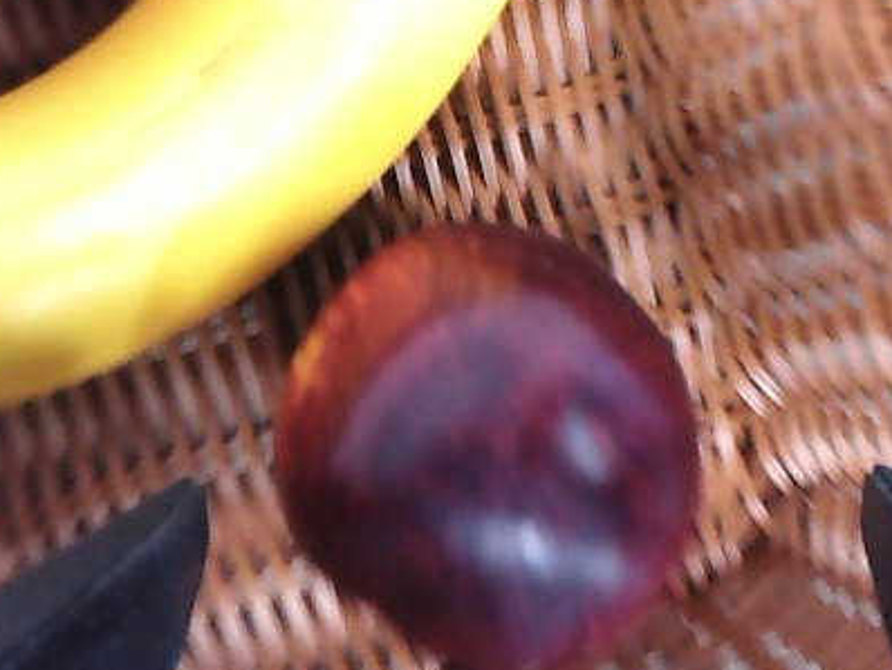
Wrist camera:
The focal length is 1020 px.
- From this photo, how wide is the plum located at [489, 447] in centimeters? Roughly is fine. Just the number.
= 6
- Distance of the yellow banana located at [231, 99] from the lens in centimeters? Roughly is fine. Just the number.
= 14
